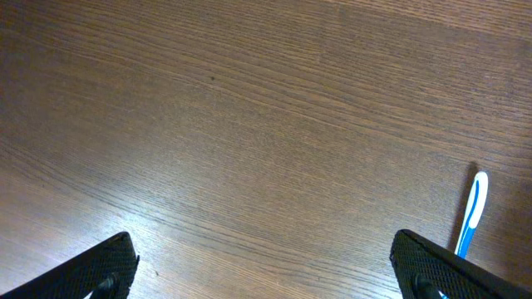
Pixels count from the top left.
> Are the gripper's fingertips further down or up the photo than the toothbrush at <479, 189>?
Down
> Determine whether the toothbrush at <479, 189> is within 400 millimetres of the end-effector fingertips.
Yes
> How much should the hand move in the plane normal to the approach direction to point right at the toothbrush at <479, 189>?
184 millimetres to the right, then 60 millimetres down
